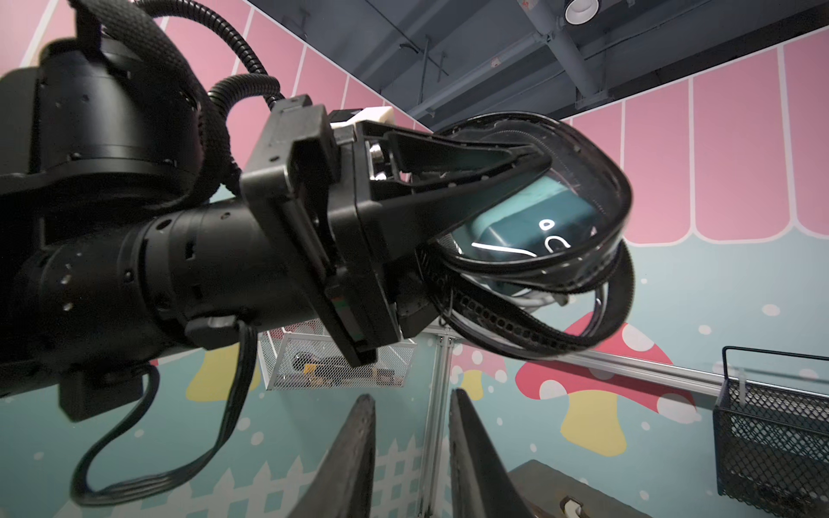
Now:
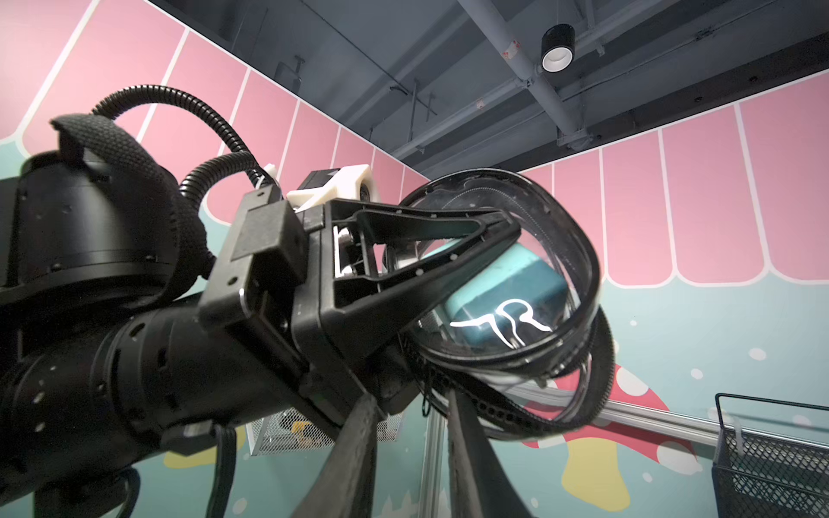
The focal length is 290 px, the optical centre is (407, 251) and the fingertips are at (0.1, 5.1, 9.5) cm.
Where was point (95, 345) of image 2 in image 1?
[120, 236]
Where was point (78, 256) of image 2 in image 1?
[97, 148]
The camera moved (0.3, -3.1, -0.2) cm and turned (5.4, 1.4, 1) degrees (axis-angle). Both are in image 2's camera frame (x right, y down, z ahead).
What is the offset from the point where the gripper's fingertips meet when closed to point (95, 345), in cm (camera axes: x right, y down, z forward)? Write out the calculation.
Same point in image 1: (120, 236)
Lens distortion: small, but non-square pixels can throw off triangulation
Estimated depth ≈ 10.8 cm
Right of the camera ≈ -11.7 cm
Down from the camera ≈ 3.3 cm
Offset = (right, down, depth) - fingertips = (-11.7, 3.3, 10.8) - (0.1, 5.1, 9.5) = (-11.8, -1.8, 1.3) cm
Between the fingers? no
